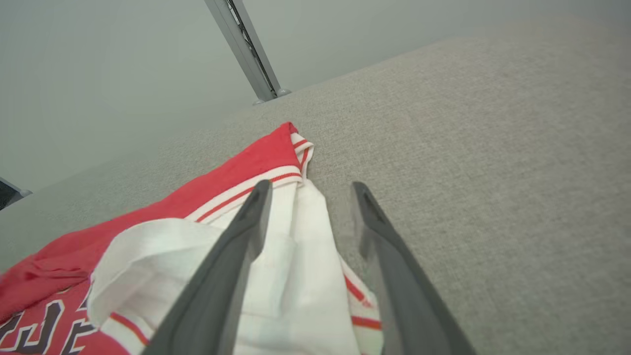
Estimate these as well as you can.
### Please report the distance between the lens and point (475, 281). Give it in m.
It's roughly 0.106 m from the lens.

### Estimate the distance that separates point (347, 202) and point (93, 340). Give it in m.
I get 0.177 m.

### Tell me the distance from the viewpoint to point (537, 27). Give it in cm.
The camera is 24.0 cm from point (537, 27).

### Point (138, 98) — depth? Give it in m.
I'd estimate 0.587 m.

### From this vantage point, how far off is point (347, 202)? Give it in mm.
The depth is 154 mm.

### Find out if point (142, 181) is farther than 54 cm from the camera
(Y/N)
N.

